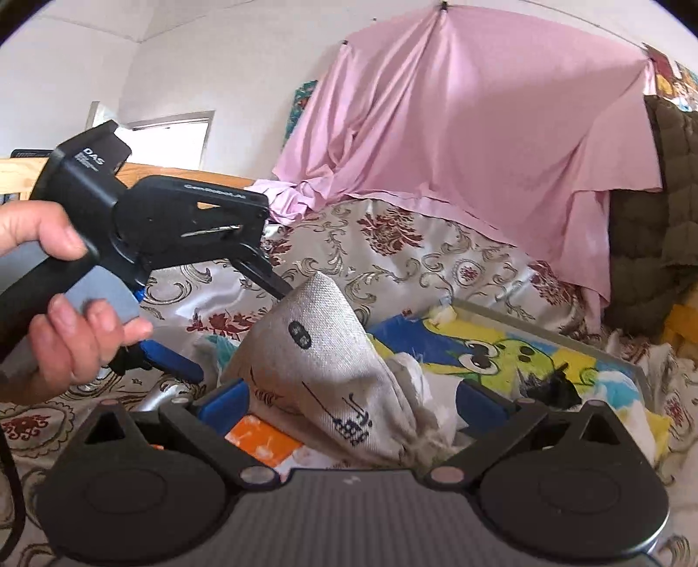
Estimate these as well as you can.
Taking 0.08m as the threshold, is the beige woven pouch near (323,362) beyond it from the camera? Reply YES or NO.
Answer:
YES
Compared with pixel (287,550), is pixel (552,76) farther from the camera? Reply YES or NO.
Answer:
YES
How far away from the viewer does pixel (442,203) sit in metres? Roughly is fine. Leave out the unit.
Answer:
0.78
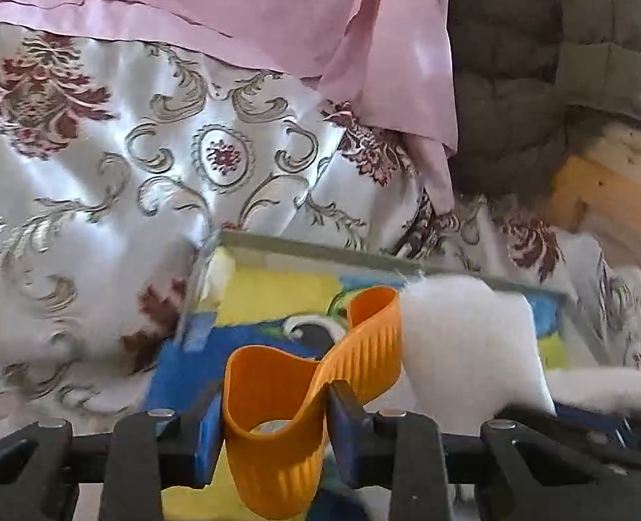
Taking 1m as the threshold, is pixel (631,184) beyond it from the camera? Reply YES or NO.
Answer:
NO
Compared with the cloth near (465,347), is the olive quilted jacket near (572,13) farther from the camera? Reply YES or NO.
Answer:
YES
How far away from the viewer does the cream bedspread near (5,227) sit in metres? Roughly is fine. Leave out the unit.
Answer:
0.32
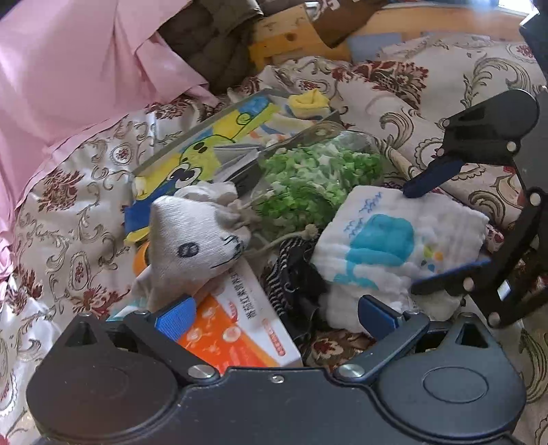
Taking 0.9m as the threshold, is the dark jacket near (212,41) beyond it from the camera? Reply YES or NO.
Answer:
NO
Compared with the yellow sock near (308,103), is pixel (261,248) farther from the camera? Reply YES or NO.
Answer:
NO
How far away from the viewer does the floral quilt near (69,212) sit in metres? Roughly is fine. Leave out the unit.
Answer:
0.43
